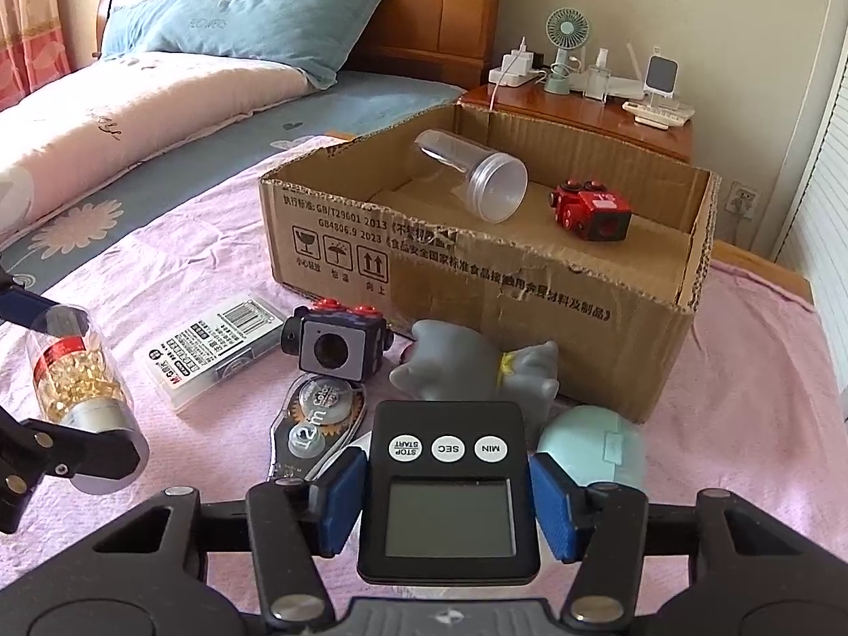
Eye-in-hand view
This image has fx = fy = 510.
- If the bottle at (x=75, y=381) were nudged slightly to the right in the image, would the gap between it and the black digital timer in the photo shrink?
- Yes
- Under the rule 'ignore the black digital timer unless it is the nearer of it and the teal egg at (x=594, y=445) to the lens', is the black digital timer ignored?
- No
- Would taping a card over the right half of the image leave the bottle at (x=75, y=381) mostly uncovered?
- Yes
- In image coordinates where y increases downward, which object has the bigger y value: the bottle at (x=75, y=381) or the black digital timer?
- The black digital timer
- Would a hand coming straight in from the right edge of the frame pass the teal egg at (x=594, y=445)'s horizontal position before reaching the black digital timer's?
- Yes
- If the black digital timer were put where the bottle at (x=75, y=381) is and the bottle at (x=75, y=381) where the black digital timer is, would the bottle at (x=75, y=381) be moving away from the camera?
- No
